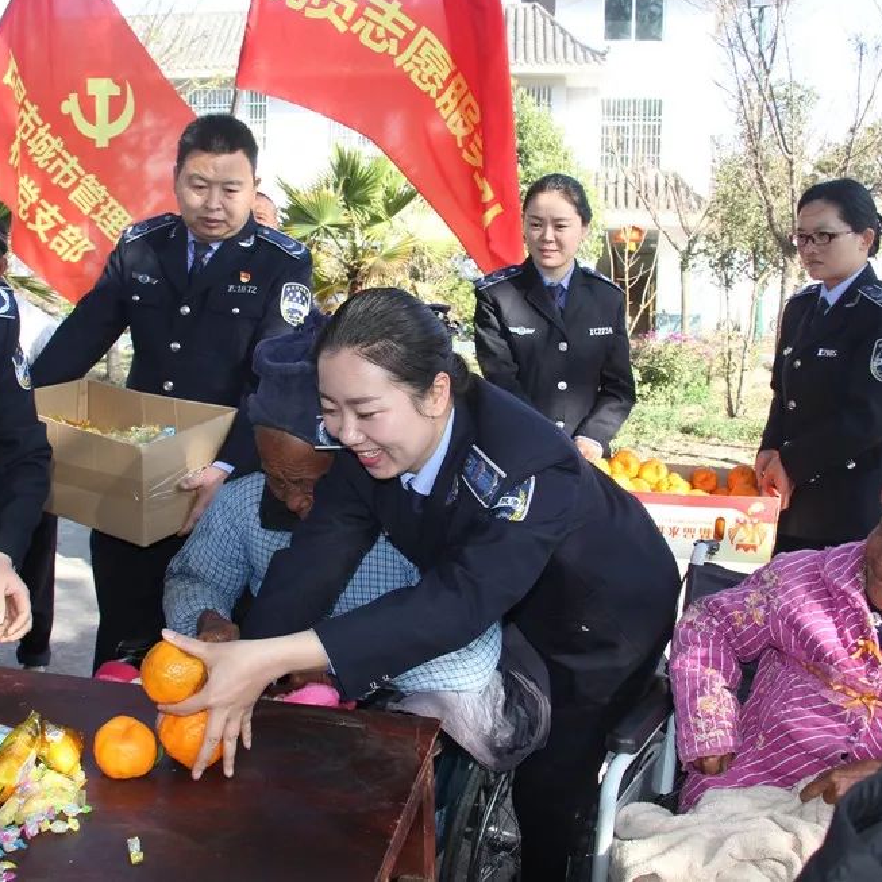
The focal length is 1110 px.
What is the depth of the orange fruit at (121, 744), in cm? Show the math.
Edges: (91, 748), (158, 748)
Real size ~ 9.3 cm
Size in pixels = 158 - 91 = 67 px
Depth = focal length * real size / size in pixels = 1110 * 9.3 / 67 = 154.1 cm
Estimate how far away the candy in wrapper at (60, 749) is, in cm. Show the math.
Edges: (39, 746), (81, 759)
Real size ~ 6.0 cm
Size in pixels = sqrt((81 - 39)**2 + (759 - 746)**2) = 44 px
Depth = focal length * real size / size in pixels = 1110 * 6.0 / 44 = 151.4 cm
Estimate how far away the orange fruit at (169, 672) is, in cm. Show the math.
Edges: (139, 673), (206, 673)
Real size ~ 9.5 cm
Size in pixels = 206 - 139 = 67 px
Depth = focal length * real size / size in pixels = 1110 * 9.5 / 67 = 157.4 cm
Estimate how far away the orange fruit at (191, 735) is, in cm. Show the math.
Edges: (159, 743), (220, 743)
Real size ~ 8.4 cm
Size in pixels = 220 - 159 = 61 px
Depth = focal length * real size / size in pixels = 1110 * 8.4 / 61 = 152.9 cm
